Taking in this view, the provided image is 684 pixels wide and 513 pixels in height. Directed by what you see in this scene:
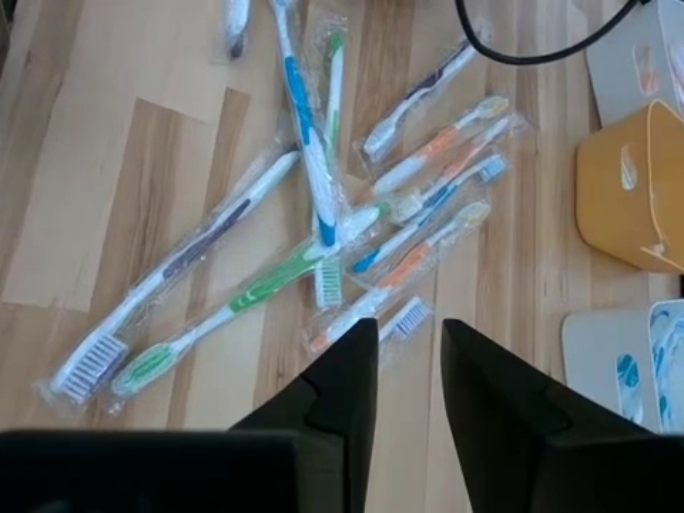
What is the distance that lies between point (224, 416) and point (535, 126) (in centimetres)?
38.1

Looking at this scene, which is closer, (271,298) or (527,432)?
(527,432)

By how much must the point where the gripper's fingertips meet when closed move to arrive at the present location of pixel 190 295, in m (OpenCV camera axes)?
(-0.093, 0.001, 0.132)

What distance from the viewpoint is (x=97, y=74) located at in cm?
23.0

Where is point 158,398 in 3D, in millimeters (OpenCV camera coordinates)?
(-88, 68, 227)

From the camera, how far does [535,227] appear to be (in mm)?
419

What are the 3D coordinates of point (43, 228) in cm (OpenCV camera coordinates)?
(-13.1, -1.2, 21.0)

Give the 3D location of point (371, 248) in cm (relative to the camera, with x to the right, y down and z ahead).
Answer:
(1.9, -0.5, 30.1)

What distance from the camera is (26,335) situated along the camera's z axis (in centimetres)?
20.2

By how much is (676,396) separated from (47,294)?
0.57m

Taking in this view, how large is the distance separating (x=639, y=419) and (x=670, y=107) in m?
0.31

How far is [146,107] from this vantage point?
0.24m

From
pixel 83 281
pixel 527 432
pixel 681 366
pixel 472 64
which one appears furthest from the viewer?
pixel 681 366

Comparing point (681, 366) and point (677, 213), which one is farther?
point (677, 213)

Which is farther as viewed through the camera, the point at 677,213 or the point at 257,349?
the point at 677,213

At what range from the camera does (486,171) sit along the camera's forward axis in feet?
1.23

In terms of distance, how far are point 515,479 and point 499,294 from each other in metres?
0.33

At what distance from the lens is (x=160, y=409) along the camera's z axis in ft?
0.74

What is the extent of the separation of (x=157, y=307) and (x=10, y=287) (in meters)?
0.06

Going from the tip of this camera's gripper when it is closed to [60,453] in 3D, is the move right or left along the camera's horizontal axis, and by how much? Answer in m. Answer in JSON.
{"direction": "left", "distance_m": 0.038}

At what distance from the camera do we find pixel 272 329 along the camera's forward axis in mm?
264

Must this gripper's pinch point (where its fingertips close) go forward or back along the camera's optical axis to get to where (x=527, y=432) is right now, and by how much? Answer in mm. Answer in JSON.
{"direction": "back", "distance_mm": 49}

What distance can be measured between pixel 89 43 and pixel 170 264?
0.374ft

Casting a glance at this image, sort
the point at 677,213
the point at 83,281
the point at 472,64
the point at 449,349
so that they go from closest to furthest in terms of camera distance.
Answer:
the point at 449,349 < the point at 83,281 < the point at 472,64 < the point at 677,213

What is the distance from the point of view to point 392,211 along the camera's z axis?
30.8cm

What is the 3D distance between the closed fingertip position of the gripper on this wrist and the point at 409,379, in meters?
0.22

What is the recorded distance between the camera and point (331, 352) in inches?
3.35
